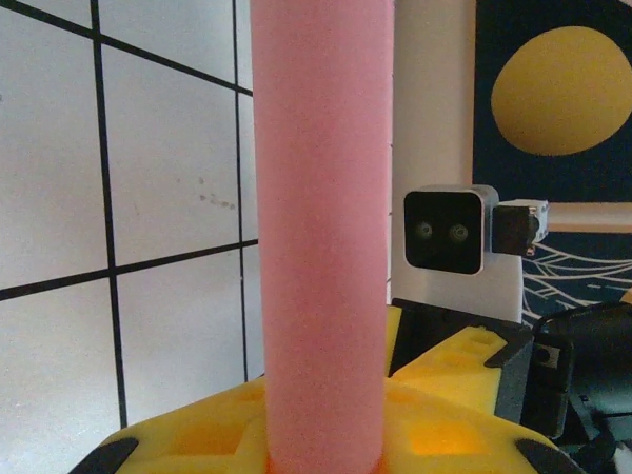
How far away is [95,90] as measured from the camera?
0.573 ft

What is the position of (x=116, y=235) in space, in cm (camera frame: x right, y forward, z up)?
(-8.9, 18.6, 0.1)

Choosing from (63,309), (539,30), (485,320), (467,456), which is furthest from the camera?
(539,30)

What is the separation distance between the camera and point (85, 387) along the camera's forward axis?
0.575 ft

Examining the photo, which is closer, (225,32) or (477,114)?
(225,32)

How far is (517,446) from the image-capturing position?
61 millimetres

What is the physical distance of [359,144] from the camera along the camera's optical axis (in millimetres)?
52

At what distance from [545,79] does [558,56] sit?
3.5cm

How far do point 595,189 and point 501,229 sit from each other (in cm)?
50.8

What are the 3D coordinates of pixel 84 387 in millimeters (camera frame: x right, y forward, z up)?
(-98, 175, -64)

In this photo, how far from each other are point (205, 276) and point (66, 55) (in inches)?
5.08

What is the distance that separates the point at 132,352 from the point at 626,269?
65.3cm

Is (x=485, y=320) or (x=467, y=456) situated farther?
(x=485, y=320)

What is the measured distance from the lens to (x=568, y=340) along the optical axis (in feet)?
0.618

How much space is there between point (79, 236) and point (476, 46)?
63.8 cm

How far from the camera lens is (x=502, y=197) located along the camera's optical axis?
24.95 inches

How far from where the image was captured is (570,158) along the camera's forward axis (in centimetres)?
59.6

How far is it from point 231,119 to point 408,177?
1.528 ft

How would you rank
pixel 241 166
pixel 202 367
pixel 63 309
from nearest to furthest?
1. pixel 63 309
2. pixel 202 367
3. pixel 241 166

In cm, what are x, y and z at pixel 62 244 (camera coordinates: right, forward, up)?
(-10.0, 16.4, -0.3)

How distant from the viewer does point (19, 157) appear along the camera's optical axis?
5.84 inches

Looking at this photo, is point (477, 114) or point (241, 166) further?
point (477, 114)

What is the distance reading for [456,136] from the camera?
2.127 feet
